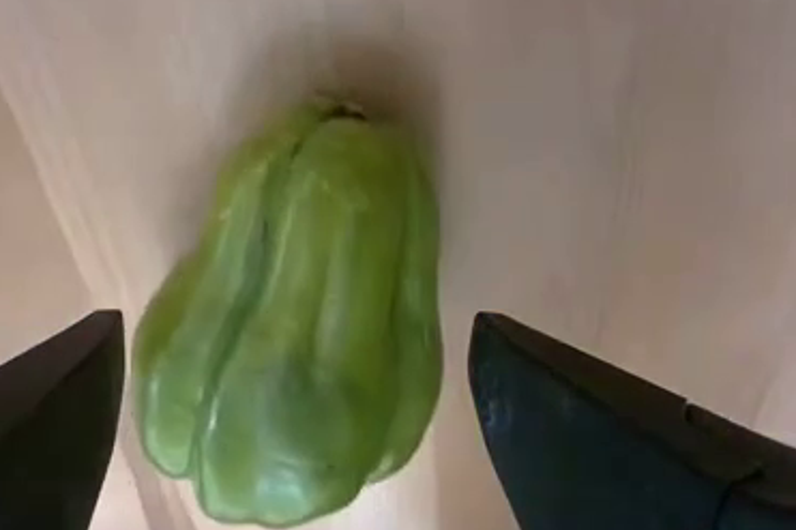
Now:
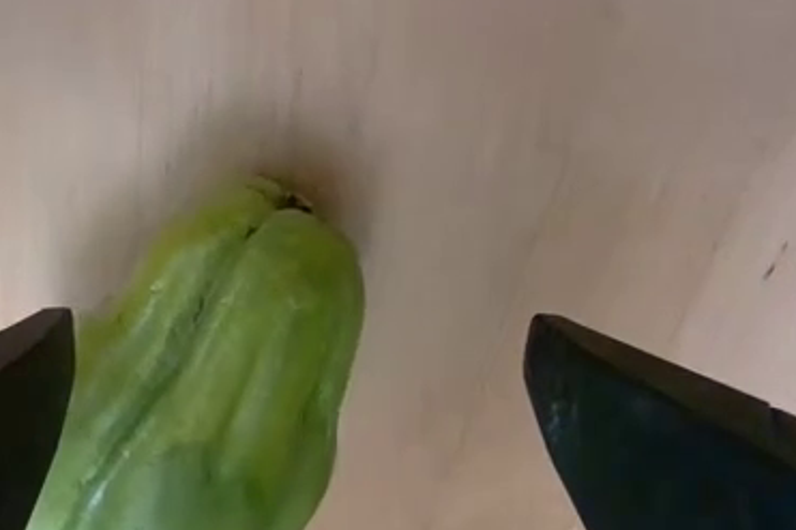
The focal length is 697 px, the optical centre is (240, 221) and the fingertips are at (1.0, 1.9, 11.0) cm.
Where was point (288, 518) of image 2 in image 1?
[402, 417]
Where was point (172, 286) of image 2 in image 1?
[238, 213]
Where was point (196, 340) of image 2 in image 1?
[268, 258]
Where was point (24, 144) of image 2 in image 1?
[97, 116]
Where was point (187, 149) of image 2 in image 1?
[241, 87]
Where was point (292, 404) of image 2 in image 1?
[377, 305]
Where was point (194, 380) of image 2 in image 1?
[274, 297]
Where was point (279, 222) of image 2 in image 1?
[324, 133]
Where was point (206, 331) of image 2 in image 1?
[276, 249]
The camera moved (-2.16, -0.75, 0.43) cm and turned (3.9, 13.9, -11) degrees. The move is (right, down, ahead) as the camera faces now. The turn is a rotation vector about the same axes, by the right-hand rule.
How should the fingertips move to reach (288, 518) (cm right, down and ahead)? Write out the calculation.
Match in image 1: (402, 417)
Lens distortion: small
With the camera's turn undone = (402, 417) rotated by (-3.9, -13.9, 11) degrees = (188, 476)
Shift in x = 188 - 288 = -100 px
Pixels from centre = 188 - 240 = -52 px
Depth = (focal length * move right - pixels from centre * move ahead) / shift = (697 * (-2.16) - (-52) * 0.43) / (-100) = (-1505.52 - (-22.36)) / (-100) = -1483.16 / (-100) = 14.8 cm
Right of the camera = (x - centre x) * depth / focal length = (288 - 240) * 14.8 / 697 = 1.0 cm
Down from the camera = (y - centre y) * depth / focal length = (518 - 221) * 14.8 / 697 = 6.3 cm
Offset = (right, down, depth) - fingertips = (1.0, 6.3, 14.8) - (1.0, 1.9, 11.0) = (0.0, 4.4, 3.8) cm
Between the fingers? no
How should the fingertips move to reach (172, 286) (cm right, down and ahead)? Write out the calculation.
Match in image 1: (238, 213)
Lens distortion: small
With the camera's turn undone = (238, 213) rotated by (-3.9, -13.9, 11) degrees = (63, 244)
Shift in x = 63 - 172 = -109 px
Pixels from centre = 63 - 240 = -177 px
Depth = (focal length * move right - pixels from centre * move ahead) / shift = (697 * (-2.16) - (-177) * 0.43) / (-109) = (-1505.52 - (-76.11)) / (-109) = -1429.41 / (-109) = 13.1 cm
Right of the camera = (x - centre x) * depth / focal length = (172 - 240) * 13.1 / 697 = -1.3 cm
Down from the camera = (y - centre y) * depth / focal length = (286 - 221) * 13.1 / 697 = 1.2 cm
Offset = (right, down, depth) - fingertips = (-1.3, 1.2, 13.1) - (1.0, 1.9, 11.0) = (-2.3, -0.7, 2.1) cm
Between the fingers? no
